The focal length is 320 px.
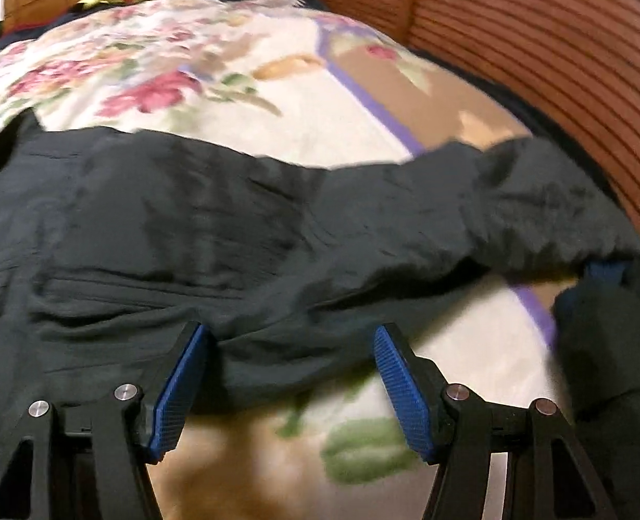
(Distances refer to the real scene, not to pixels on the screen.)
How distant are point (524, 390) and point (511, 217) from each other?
9.2 centimetres

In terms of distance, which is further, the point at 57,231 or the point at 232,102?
the point at 232,102

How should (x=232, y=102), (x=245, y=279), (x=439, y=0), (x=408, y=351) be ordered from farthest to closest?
(x=439, y=0), (x=232, y=102), (x=245, y=279), (x=408, y=351)

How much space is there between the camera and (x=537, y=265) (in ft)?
0.506

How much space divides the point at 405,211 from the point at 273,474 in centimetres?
13.9

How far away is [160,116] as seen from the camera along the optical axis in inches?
10.58

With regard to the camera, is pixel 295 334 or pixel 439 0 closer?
pixel 295 334

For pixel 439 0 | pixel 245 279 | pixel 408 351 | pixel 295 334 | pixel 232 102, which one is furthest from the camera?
pixel 439 0

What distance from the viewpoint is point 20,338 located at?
0.326ft

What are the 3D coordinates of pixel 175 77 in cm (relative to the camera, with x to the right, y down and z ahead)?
(-17.8, -23.0, 33.4)

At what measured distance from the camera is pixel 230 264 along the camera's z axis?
145 millimetres

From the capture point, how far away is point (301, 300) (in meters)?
0.129

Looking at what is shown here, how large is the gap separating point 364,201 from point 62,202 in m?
0.188

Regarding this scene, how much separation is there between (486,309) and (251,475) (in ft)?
0.479

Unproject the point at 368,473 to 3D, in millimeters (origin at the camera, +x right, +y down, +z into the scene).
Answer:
(23, 92, 117)

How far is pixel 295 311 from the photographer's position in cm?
12.7

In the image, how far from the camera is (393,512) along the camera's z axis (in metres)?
0.106

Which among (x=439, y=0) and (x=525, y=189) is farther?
(x=439, y=0)

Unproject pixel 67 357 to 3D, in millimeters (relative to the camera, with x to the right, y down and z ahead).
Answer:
(-105, 43, 102)

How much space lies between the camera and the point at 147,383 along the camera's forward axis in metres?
0.074

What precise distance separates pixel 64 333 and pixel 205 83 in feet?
1.056

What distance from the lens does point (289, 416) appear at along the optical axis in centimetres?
13.0

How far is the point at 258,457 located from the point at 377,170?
6.65 inches
